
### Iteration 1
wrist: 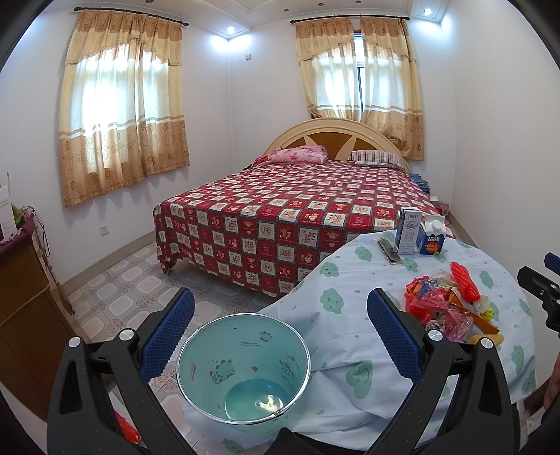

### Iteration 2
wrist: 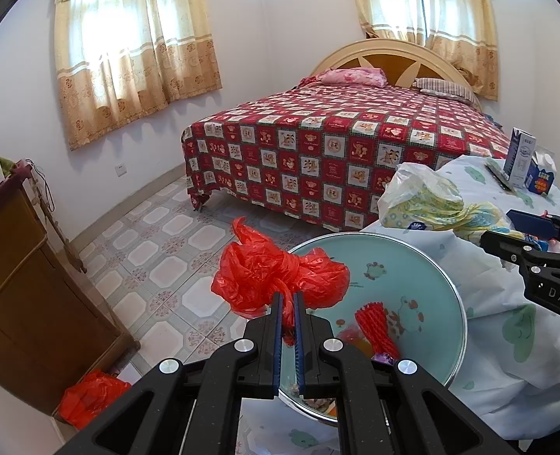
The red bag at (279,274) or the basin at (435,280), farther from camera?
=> The basin is more distant.
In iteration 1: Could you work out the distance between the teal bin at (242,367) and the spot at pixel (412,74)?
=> It comes to 309.6 centimetres.
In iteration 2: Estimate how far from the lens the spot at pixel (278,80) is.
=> 275.0 centimetres, roughly.
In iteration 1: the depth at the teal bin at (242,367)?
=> Close to 44.1 centimetres.
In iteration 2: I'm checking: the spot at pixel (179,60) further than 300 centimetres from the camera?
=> No
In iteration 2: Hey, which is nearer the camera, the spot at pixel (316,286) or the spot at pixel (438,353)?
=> The spot at pixel (316,286) is closer.
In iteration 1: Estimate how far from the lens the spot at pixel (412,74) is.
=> The camera is 173.6 centimetres from the spot at pixel (412,74).
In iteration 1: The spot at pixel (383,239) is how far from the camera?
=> It's roughly 59.8 centimetres from the lens.
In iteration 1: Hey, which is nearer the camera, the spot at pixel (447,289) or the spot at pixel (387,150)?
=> That would be the spot at pixel (447,289).
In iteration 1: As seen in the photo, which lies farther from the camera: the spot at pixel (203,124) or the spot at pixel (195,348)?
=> the spot at pixel (203,124)
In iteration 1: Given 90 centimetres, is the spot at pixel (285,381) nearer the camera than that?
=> Yes
